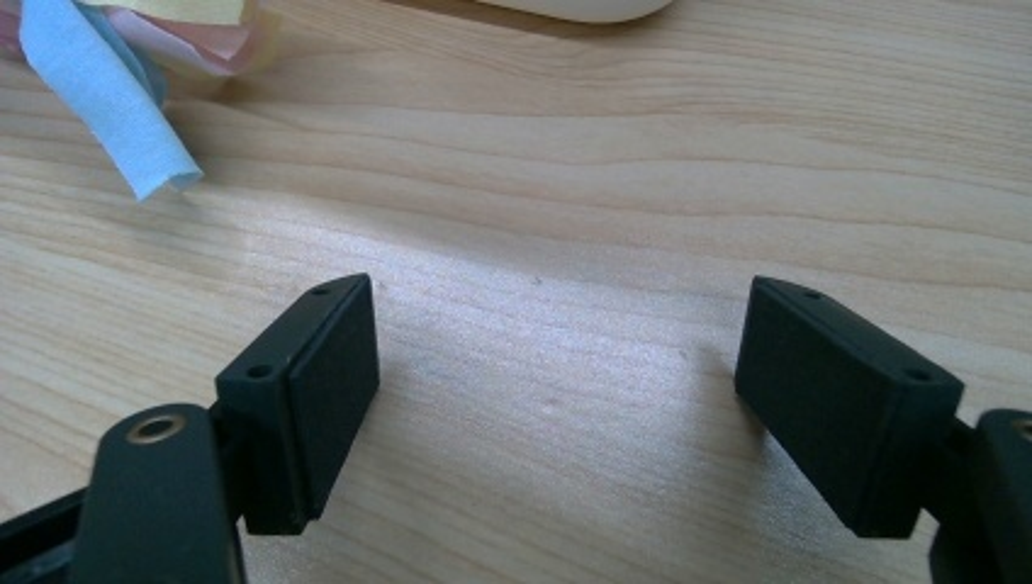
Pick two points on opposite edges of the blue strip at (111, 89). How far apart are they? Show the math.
Actual span ≈ 1.3 cm
Edge pixels: (79, 116), (130, 74)
Span in the image = √((130 - 79)² + (116 - 74)²) = 66 px
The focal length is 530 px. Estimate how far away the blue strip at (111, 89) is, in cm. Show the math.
Depth = focal length × actual span / span in the image = 530 × 1.3 / 66 = 10.4 cm
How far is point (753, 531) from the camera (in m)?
0.09
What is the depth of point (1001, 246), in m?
0.12
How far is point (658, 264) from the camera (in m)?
0.12
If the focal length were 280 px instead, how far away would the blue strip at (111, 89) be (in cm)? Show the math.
Depth = focal length × actual span / span in the image = 280 × 1.3 / 66 = 5.5 cm
